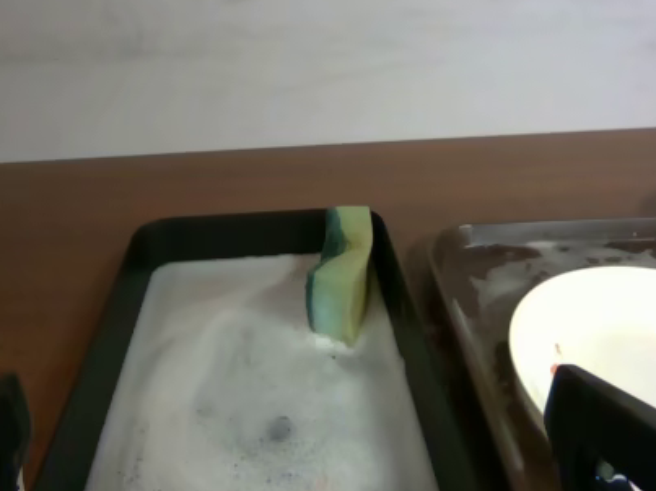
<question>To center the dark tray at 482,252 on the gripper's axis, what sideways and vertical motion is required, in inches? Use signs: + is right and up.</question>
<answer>(6.0, -5.7)</answer>
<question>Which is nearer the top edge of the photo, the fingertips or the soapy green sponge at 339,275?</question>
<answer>the soapy green sponge at 339,275</answer>
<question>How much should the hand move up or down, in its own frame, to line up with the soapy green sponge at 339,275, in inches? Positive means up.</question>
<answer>-4.2</answer>
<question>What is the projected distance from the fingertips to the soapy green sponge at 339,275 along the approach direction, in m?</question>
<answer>0.205</answer>
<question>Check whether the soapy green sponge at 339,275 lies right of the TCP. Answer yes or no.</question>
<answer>yes</answer>
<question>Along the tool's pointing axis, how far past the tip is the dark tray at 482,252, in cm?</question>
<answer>29.4</answer>
